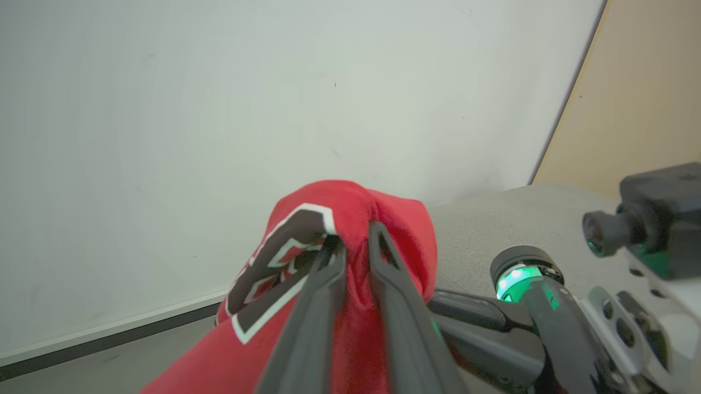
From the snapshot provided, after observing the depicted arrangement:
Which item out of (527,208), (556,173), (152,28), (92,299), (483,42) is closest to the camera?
(152,28)

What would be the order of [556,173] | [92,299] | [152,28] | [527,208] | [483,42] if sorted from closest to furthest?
[152,28] → [92,299] → [527,208] → [483,42] → [556,173]

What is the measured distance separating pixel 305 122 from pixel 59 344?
0.704 metres

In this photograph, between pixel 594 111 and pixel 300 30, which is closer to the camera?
pixel 300 30

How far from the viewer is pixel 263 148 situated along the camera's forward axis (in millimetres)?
605

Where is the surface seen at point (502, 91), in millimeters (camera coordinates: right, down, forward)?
(596, -463, 1038)

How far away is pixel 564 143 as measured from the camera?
46.14 inches

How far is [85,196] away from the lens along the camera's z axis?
1.484 feet

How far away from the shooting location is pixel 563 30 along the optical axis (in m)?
1.073

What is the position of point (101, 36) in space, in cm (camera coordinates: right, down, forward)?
(-38.6, -26.6, 38.6)

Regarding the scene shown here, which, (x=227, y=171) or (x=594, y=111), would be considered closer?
(x=227, y=171)

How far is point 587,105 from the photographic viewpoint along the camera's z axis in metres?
1.055

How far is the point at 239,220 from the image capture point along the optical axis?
2.110 ft

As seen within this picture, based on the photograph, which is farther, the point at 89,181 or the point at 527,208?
the point at 527,208

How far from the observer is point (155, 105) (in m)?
0.462

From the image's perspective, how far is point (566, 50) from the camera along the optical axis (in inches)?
45.43

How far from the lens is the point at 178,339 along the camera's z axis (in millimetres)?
654

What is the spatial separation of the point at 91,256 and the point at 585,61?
1.748 m

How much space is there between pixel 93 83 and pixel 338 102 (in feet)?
1.528

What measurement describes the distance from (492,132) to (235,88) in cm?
101.7

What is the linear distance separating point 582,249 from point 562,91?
1.149m

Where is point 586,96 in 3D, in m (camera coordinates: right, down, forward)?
(0.969, -0.462, 1.058)

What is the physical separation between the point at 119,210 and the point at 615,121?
1502 millimetres
